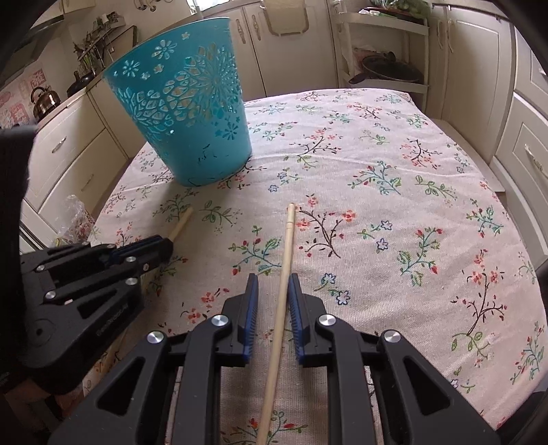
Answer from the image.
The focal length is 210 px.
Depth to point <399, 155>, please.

0.181 meters

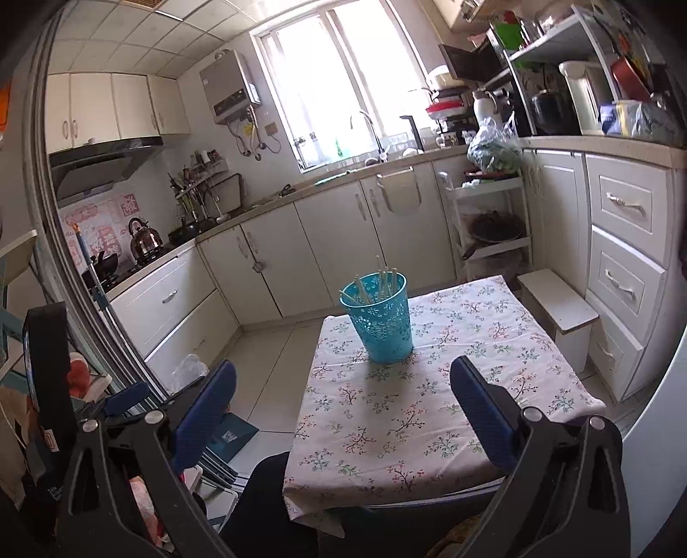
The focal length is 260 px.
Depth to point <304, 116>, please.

1.610 meters

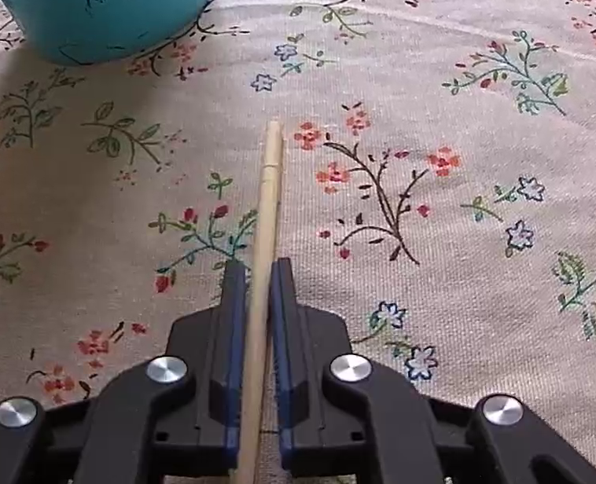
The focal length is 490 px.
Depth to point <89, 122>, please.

0.168 meters

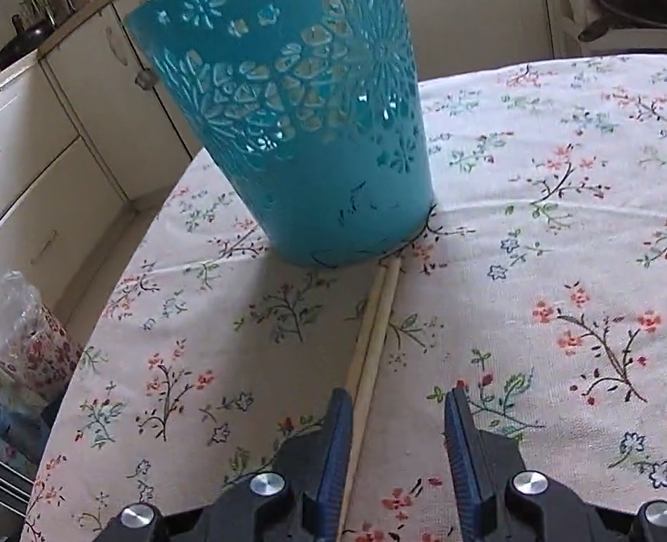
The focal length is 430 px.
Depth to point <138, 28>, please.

0.144 meters

